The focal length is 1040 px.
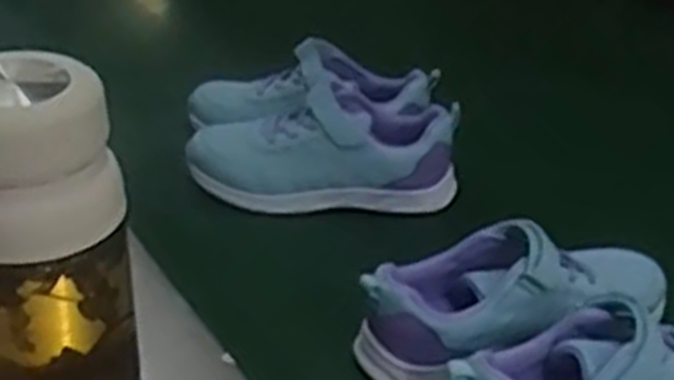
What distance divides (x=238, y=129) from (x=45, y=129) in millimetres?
348

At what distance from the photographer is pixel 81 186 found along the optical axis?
520mm

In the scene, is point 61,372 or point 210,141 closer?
point 61,372

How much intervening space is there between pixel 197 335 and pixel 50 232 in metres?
0.197

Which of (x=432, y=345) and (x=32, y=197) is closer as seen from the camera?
(x=32, y=197)

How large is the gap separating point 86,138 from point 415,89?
1.396 ft

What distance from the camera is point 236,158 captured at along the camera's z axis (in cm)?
83.8

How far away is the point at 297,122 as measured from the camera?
33.44 inches

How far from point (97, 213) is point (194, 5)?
1.102 m

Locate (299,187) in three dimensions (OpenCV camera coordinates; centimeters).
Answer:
(-3.1, -0.2, 84.5)

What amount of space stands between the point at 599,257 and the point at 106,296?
1.121ft

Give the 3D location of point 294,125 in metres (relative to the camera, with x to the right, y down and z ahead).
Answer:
(-0.034, -0.052, 0.847)

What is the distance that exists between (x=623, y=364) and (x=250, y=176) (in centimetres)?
36.5

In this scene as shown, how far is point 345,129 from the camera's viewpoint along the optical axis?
83.7cm

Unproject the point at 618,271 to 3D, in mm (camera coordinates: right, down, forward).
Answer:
(192, 56, 705)

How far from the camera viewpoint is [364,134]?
84.1 cm

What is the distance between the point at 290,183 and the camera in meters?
0.846

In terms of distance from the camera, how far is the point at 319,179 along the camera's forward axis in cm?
84.2

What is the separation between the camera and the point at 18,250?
509 mm

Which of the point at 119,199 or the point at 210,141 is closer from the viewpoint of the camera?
the point at 119,199

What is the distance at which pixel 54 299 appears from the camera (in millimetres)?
553

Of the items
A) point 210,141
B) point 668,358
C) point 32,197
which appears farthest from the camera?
point 210,141

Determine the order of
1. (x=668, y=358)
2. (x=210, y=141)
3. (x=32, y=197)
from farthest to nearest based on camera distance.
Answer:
(x=210, y=141), (x=668, y=358), (x=32, y=197)
